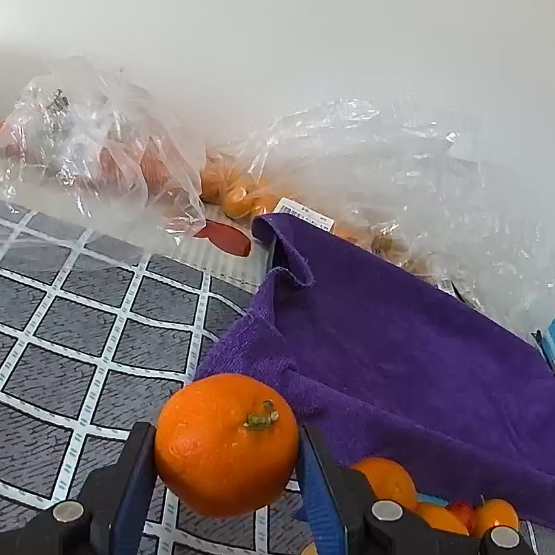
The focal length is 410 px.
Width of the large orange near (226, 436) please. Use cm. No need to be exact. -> roughly 4 centimeters
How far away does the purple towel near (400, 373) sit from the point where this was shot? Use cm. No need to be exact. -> roughly 27 centimeters
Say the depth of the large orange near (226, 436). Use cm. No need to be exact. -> roughly 10 centimeters
